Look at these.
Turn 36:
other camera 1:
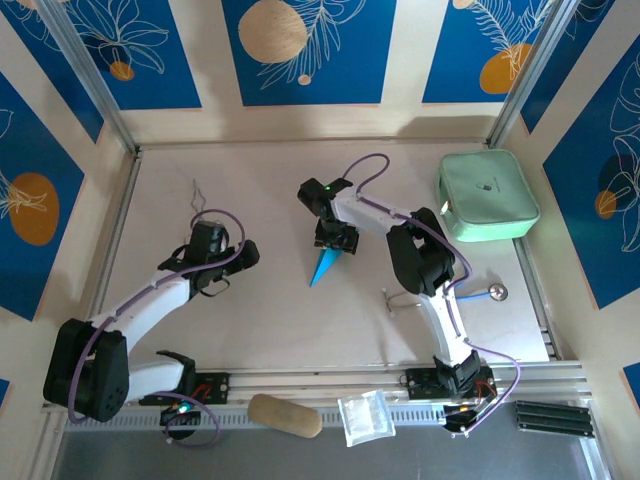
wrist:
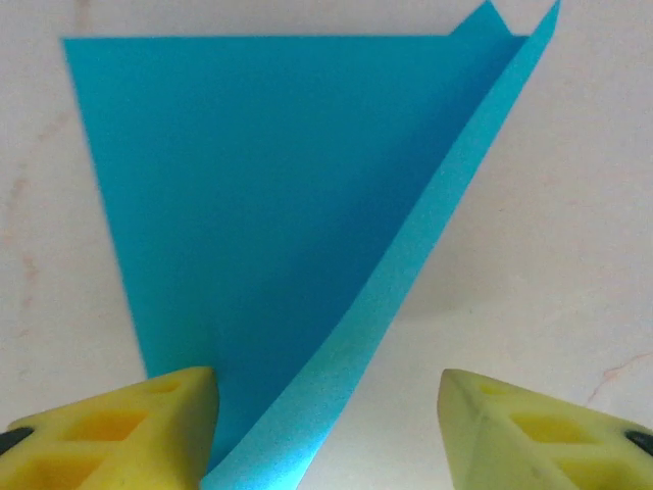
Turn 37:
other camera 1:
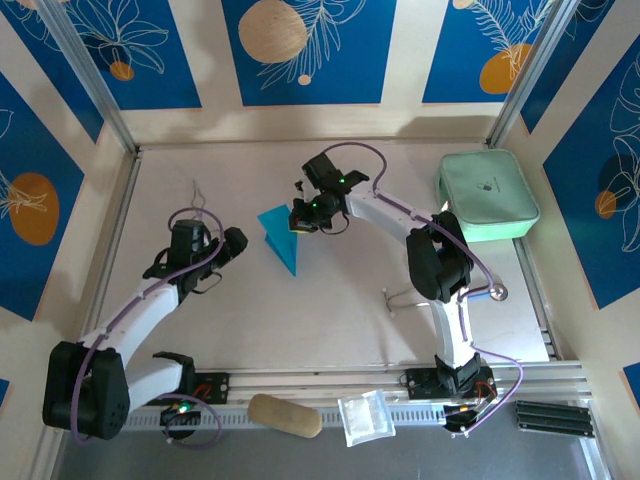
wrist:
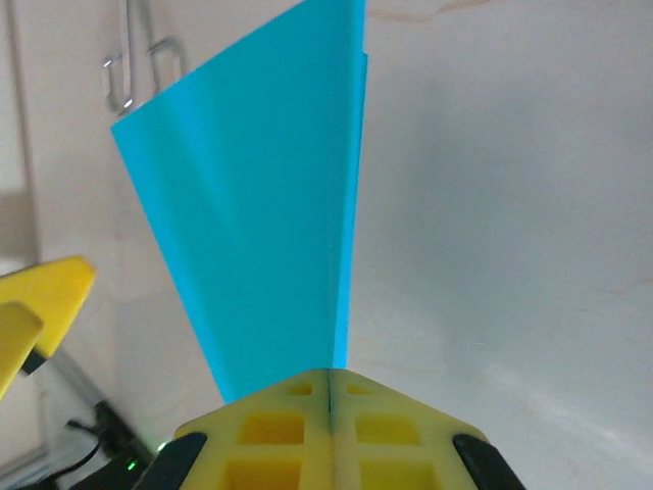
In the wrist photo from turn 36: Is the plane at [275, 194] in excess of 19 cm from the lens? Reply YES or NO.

NO.

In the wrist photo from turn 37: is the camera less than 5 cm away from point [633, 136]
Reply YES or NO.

NO.

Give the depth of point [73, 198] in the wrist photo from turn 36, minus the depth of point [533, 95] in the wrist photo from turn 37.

-4.9 cm.

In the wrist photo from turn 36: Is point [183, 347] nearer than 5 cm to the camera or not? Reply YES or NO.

NO.

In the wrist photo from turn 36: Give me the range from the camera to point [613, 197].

10.1 cm.

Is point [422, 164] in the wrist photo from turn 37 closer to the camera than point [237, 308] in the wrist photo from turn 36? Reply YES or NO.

NO.

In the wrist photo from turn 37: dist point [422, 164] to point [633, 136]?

7.3 cm.

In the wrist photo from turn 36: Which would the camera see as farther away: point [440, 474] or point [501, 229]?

Point [440, 474].

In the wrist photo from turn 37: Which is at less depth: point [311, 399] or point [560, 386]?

Point [311, 399].

